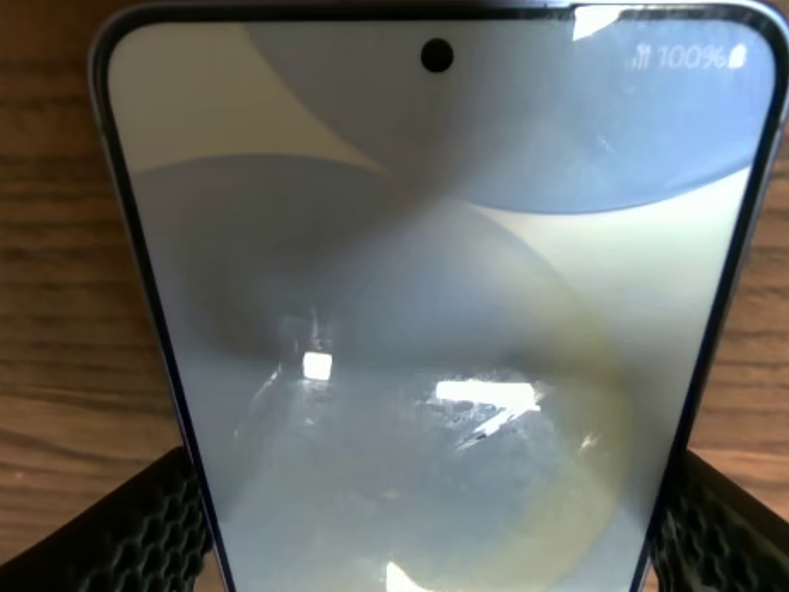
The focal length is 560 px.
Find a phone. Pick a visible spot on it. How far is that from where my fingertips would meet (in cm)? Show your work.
Where the fingertips would meet: pixel (410, 481), depth ≈ 9.5 cm
Phone: pixel (432, 284), depth ≈ 6.8 cm
Ahead = object depth - fingertip depth = 6.8 - 9.5 = -2.7 cm
Right of the fingertips ≈ 0.3 cm
Down from the fingertips ≈ -3.4 cm
Straight-line distance = sqrt(ahead^2 + right^2 + down^2) = sqrt((-2.7)^2 + 0.3^2 + (-3.4)^2) = 4.4 cm
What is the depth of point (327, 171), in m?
0.062
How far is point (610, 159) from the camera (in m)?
0.060
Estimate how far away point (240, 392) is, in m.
0.077
